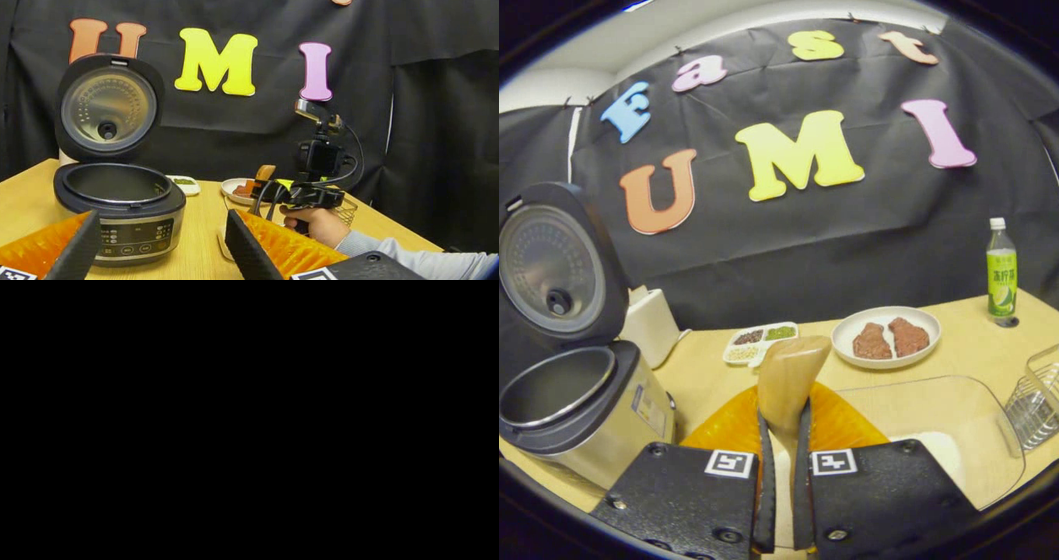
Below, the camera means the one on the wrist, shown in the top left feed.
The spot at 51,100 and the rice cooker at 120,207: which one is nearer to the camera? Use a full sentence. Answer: When the spot at 51,100 and the rice cooker at 120,207 are compared by distance to the camera, the closer is the rice cooker at 120,207.
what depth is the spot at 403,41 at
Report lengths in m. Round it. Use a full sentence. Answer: The spot at 403,41 lies at roughly 1.20 meters from the camera.
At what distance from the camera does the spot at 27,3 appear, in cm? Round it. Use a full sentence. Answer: The z-distance from the camera to the spot at 27,3 is 71 centimeters.
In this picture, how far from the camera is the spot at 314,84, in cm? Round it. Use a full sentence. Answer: From where the picture was taken, the spot at 314,84 is about 126 centimeters away.
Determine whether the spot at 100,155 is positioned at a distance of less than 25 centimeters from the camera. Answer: no
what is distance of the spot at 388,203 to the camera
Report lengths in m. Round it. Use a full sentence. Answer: The spot at 388,203 appears at a camera distance of 1.33 meters.
